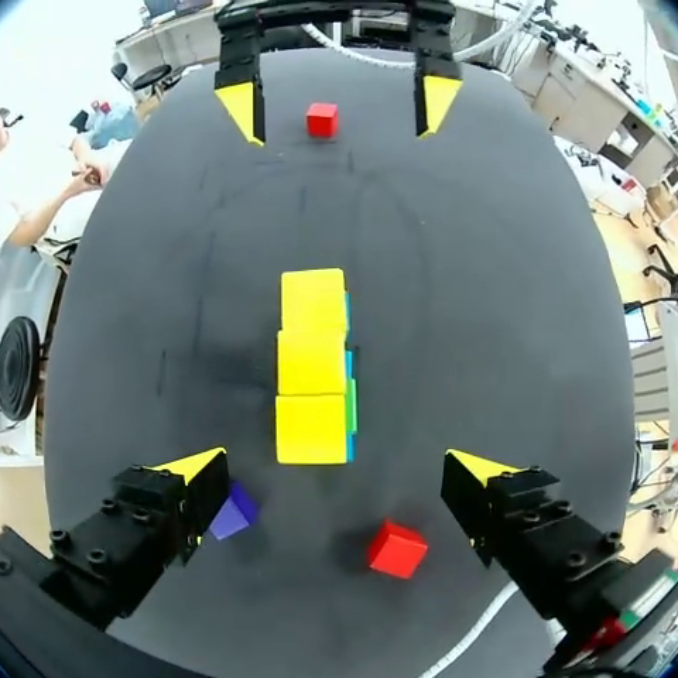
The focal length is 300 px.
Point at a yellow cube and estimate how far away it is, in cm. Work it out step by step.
Pixel: (312, 434)
Endpoints: (276, 430), (346, 430)
Size in the image = 346 − 276 = 70 px
Real size ≈ 3.1 cm
Depth = focal length × real size ÷ size in the image = 300 × 3.1 ÷ 70 = 13.3 cm
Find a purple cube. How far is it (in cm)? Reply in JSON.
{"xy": [238, 514], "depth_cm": 17.3}
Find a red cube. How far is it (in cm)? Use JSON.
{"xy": [397, 550], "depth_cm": 16.4}
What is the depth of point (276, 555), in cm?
19.0
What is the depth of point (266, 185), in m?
0.268
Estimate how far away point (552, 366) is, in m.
0.220
